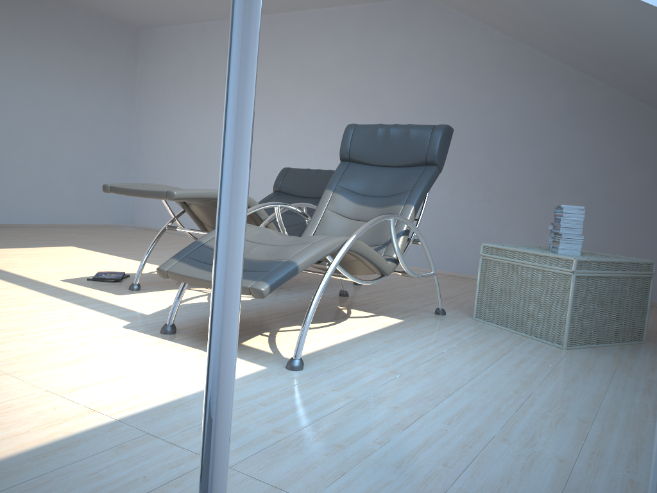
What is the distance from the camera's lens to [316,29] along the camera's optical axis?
6822 millimetres

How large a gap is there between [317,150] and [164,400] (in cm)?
524

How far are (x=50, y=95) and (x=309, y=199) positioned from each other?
15.3 ft

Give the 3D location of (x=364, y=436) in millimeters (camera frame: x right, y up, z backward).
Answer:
(111, -592, -1778)

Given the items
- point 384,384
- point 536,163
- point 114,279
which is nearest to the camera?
point 384,384

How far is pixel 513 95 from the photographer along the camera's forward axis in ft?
18.5

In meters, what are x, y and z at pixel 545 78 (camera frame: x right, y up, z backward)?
(2.09, 1.62, -5.48)

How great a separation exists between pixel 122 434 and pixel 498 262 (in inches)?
103

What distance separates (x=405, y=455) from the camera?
1.67 meters

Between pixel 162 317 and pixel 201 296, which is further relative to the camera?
pixel 201 296

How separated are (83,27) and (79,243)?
338 centimetres

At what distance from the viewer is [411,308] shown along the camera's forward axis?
13.1ft

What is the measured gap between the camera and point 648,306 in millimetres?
3470

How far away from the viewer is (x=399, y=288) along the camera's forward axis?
486 cm

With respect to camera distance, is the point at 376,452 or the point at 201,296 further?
the point at 201,296

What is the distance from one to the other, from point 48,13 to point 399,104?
4669 mm

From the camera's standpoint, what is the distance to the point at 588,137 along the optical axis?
530 centimetres

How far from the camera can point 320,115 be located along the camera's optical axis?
6.83 m

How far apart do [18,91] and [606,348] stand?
707 cm

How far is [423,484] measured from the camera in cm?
150

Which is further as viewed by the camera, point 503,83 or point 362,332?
point 503,83

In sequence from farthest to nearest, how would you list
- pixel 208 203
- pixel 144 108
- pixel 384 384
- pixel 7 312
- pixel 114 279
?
pixel 144 108
pixel 114 279
pixel 208 203
pixel 7 312
pixel 384 384

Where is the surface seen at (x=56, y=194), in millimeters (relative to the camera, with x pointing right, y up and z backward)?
(-3651, 692, -7627)
